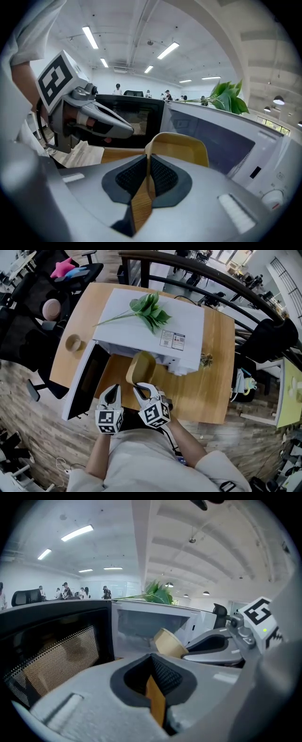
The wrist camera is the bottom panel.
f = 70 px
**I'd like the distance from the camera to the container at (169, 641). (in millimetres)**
138 mm

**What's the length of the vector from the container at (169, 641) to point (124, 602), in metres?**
0.175 m

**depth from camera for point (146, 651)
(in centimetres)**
29.6 cm

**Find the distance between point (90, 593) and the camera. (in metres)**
4.049 m

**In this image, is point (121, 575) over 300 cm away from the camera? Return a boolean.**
true

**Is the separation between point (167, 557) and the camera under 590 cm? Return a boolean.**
true

